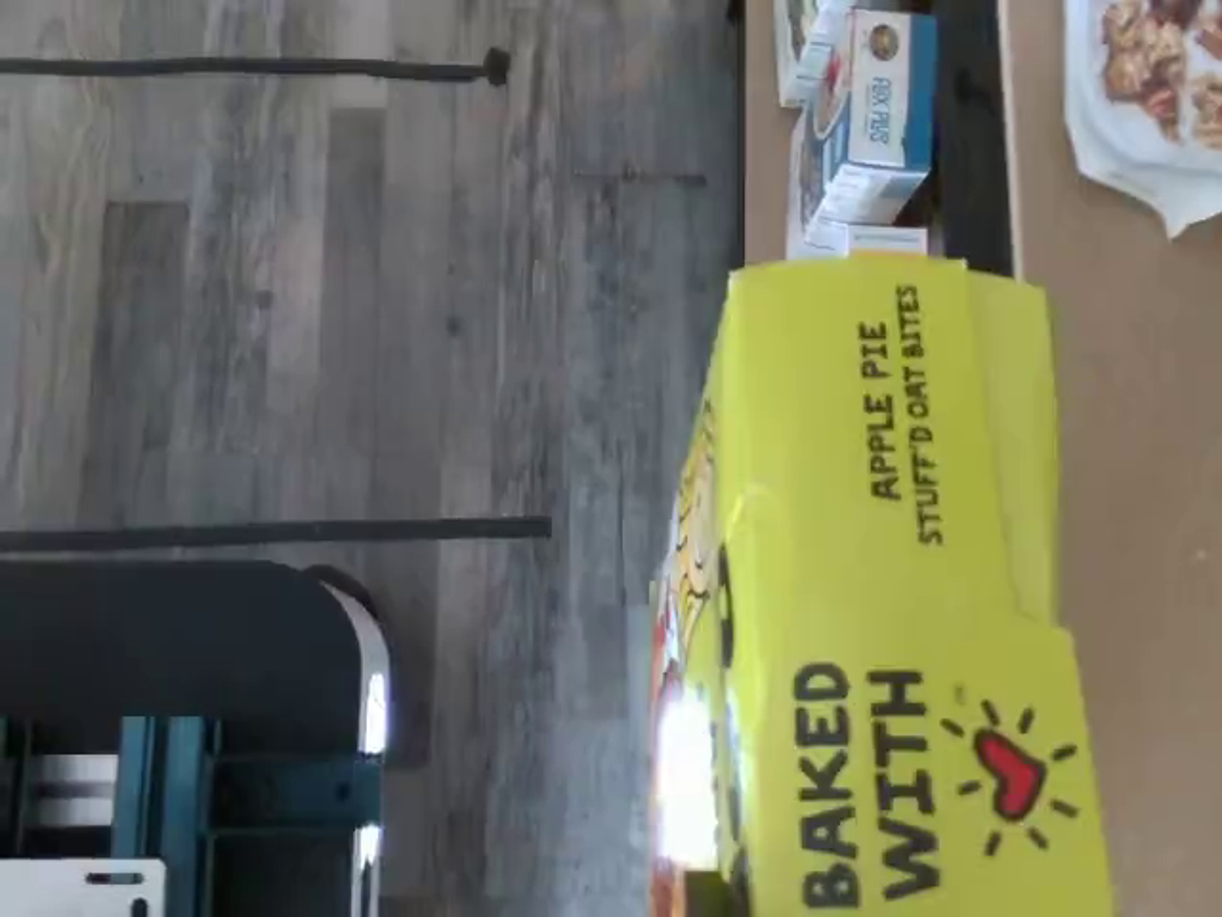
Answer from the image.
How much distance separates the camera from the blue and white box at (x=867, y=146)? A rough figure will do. 84 cm
